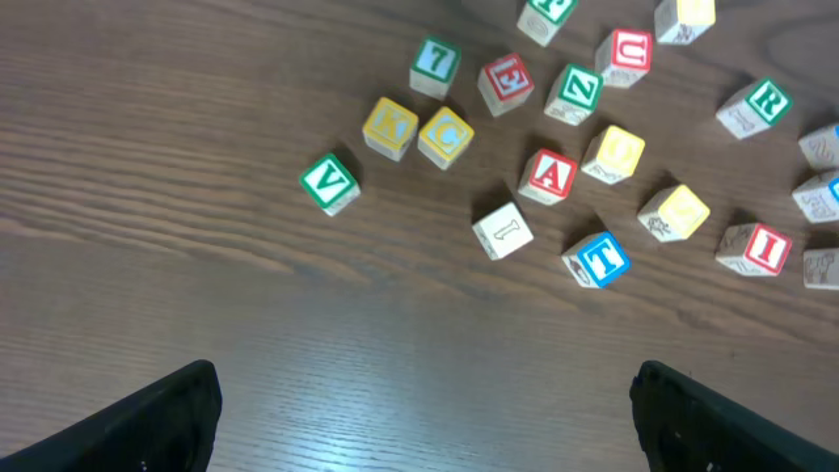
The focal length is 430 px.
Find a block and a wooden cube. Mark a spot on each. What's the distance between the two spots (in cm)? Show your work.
Block: pixel (391, 122), depth ≈ 30.2 cm
Wooden cube: pixel (447, 135), depth ≈ 30.3 cm
Difference across the image ≈ 4.1 cm
Depth difference = 30.3 − 30.2 = 0.1 cm
Straight-line distance = √(difference across the image² + depth difference²) = √(4.1² + 0.1²) = 4.1 cm
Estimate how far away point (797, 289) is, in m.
0.339
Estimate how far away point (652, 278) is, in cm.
33.3
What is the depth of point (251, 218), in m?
0.320
